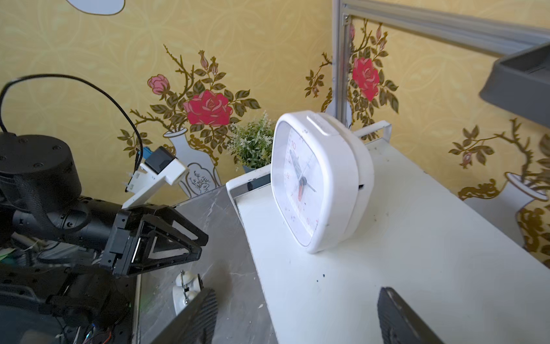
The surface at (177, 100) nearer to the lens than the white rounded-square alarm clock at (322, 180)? no
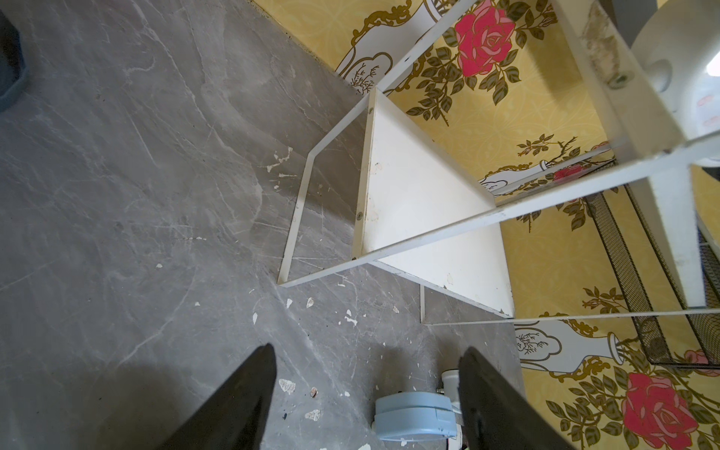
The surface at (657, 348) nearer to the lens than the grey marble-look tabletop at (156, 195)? no
